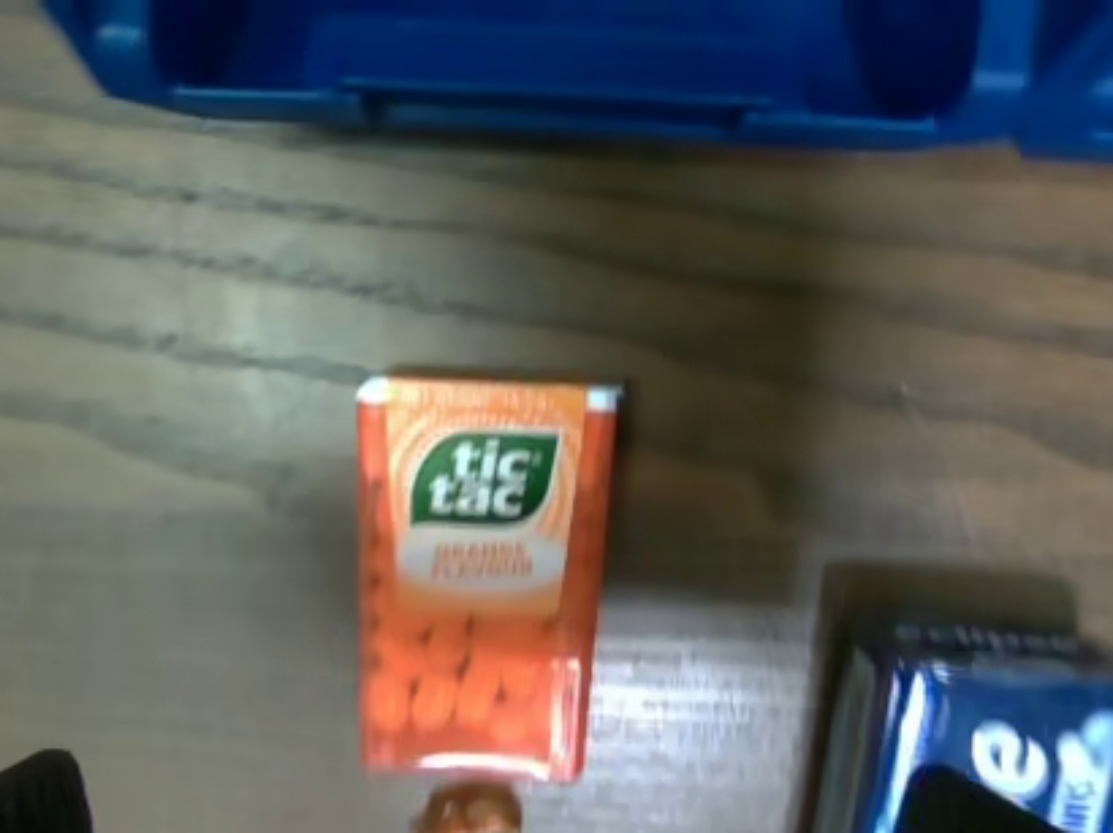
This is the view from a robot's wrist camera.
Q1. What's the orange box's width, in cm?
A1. approx. 3.7 centimeters

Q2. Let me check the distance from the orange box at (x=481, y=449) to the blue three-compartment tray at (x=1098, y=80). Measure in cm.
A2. approx. 8.2 centimeters

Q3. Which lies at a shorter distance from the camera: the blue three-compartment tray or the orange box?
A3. the blue three-compartment tray

